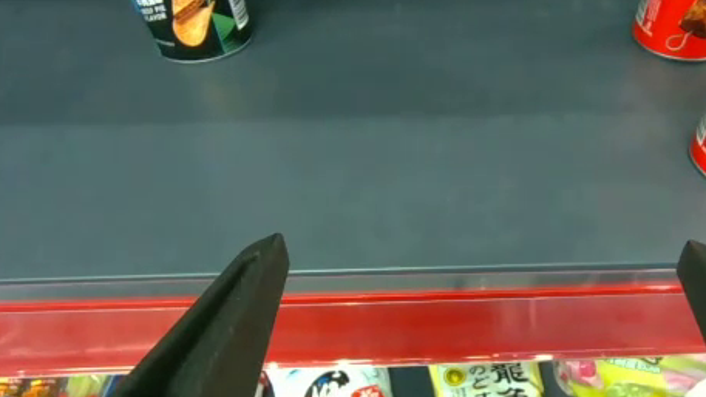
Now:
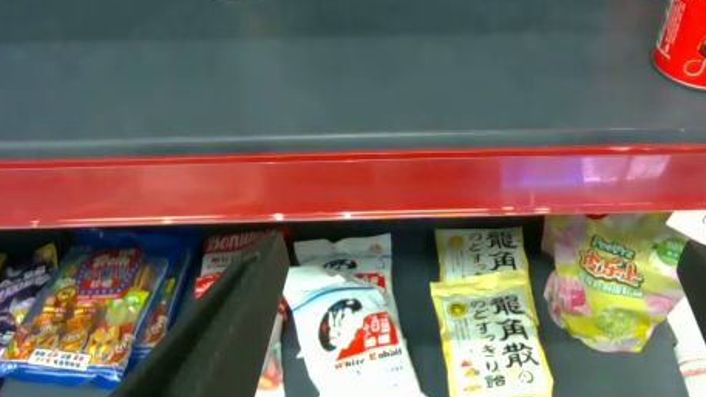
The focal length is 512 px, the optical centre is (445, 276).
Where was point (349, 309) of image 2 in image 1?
[336, 383]
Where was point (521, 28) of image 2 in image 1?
[531, 108]
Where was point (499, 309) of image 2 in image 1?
[501, 377]
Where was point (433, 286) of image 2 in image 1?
hidden
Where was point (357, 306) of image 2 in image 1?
[344, 379]
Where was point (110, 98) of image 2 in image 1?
[28, 209]
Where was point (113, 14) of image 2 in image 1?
[48, 86]
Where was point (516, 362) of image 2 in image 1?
out of view
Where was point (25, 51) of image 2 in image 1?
out of view
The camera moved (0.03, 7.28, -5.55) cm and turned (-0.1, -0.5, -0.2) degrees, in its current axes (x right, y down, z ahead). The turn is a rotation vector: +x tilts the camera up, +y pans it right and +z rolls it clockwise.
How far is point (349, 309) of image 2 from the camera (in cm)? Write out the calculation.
In image 1: (336, 383)
Lens distortion: small
With the camera's turn undone = (336, 383) rotated by (0.1, 0.5, 0.2) degrees = (340, 382)
Parallax in y = 382 - 309 = 73 px
Pixels from centre = 382 - 276 = 106 px
Depth = (focal length * move down - pixels from centre * move ahead) / parallax = (512 * 7.28 - 106 * (-5.55)) / 73 = (3727.36 - (-588.3)) / 73 = 4315.66 / 73 = 59.1 cm
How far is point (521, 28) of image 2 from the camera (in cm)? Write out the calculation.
In image 1: (531, 108)
Lens distortion: small
With the camera's turn undone = (531, 108) rotated by (0.1, 0.5, 0.2) degrees = (536, 107)
Parallax in y = 107 - 28 = 79 px
Pixels from centre = 107 - 276 = -169 px
Depth = (focal length * move down - pixels from centre * move ahead) / parallax = (512 * 7.28 - (-169) * (-5.55)) / 79 = (3727.36 - 937.95) / 79 = 2789.41 / 79 = 35.3 cm
